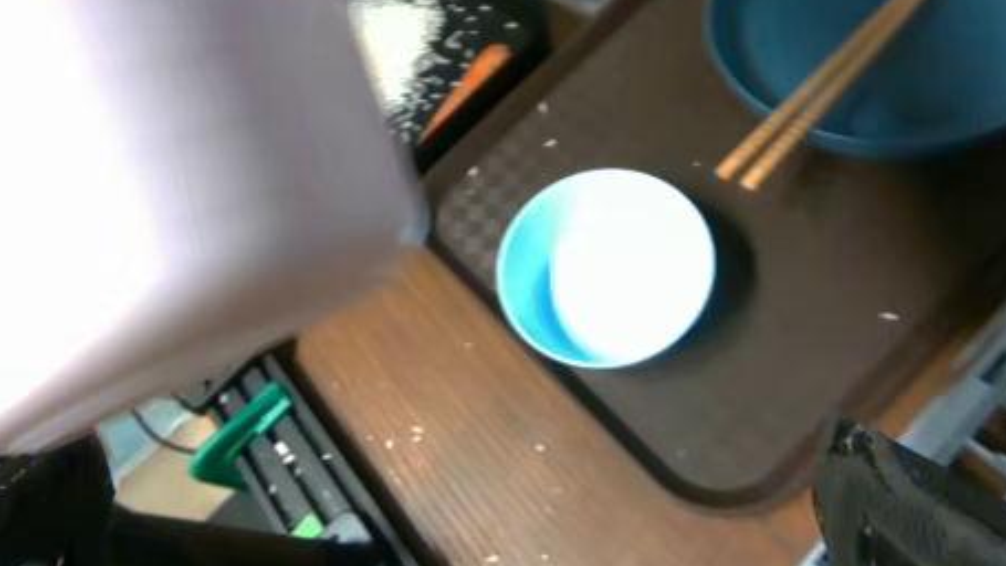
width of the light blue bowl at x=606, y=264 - 13cm.
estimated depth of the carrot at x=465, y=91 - 53cm.
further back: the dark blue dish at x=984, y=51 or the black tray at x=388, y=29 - The black tray.
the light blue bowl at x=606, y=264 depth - 45cm.
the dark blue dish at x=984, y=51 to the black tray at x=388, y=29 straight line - 43cm.
